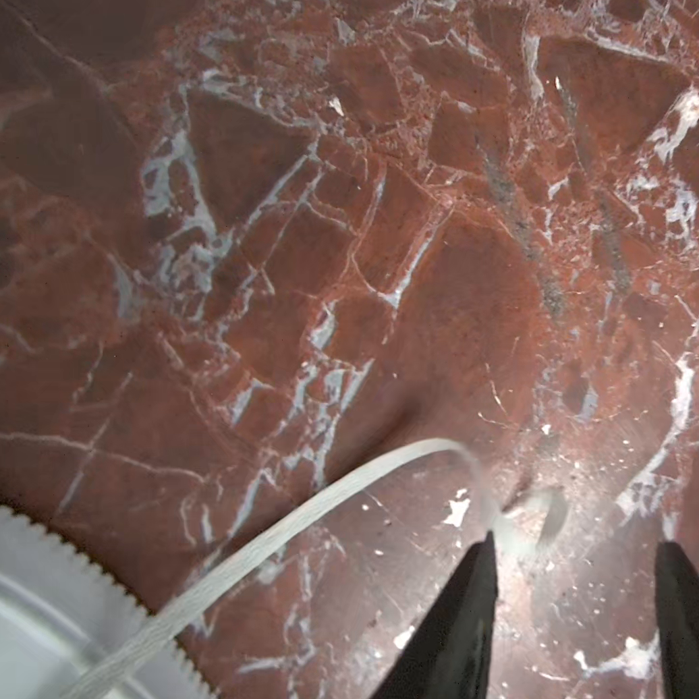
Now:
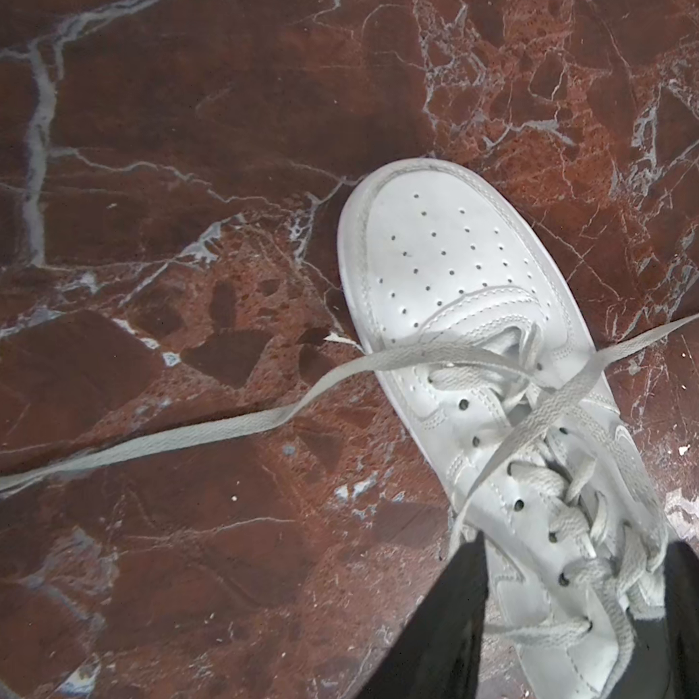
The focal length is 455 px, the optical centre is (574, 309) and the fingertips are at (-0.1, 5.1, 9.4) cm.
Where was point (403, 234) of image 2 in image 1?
out of view
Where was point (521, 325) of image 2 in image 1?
out of view
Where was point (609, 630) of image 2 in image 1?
out of view
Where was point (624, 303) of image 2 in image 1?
[216, 482]
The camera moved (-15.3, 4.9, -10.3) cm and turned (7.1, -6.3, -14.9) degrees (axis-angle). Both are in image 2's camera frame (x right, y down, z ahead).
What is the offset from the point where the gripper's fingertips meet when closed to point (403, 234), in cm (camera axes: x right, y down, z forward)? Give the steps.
Match in image 1: out of view, so can't triangulate
Depth by eye ≈ 17.6 cm
Right of the camera ≈ -6.6 cm
Down from the camera ≈ -2.7 cm
From the fingertips = (right, down, depth) - fingertips = (-6.6, -2.7, 17.6) - (-0.1, 5.1, 9.4) = (-6.5, -7.8, 8.2) cm
If I closed now, would that point be between the fingertips? no
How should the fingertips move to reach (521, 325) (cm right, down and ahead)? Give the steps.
Match in image 1: out of view, so can't triangulate
Depth by eye ≈ 17.7 cm
Right of the camera = (x - centre x) · depth / focal length = (521 - 574) · 17.7 / 455 = -2.1 cm
Down from the camera = (y - centre y) · depth / focal length = (325 - 309) · 17.7 / 455 = 0.6 cm
From the fingertips = (right, down, depth) - fingertips = (-2.1, 0.6, 17.7) - (-0.1, 5.1, 9.4) = (-2.0, -4.5, 8.3) cm
If I closed now, would that point be between the fingertips? no
